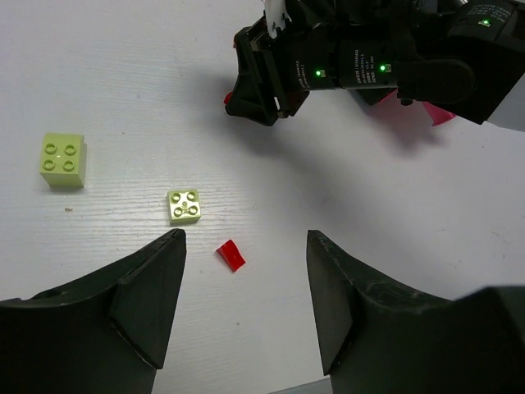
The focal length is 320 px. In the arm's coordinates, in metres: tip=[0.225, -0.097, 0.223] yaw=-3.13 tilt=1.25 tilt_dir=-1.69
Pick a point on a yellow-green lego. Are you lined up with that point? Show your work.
Yellow-green lego: pixel (64, 151)
Spot straight below the gripper: (177, 280)
Error right in the picture ≈ -0.120 m
Error up in the picture ≈ 0.107 m
Picture right, in the arm's axes = (cos(yaw), sin(yaw)) = (cos(-3.13), sin(-3.13)) = (-1.000, -0.012)
Picture up, in the arm's axes = (-sin(yaw), cos(yaw)) = (0.012, -1.000)
Move = error right * picture right + error up * picture up = -0.120 * (-1.000, -0.012) + 0.107 * (0.012, -1.000) = (0.121, -0.106) m
Target = tip + move = (0.225, -0.097) + (0.121, -0.106) = (0.346, -0.203) m
Length of the move = sqrt(0.121^2 + (-0.106)^2) = 0.161 m
Lined up (within 0.02 m)? 0.161 >= 0.02, so no
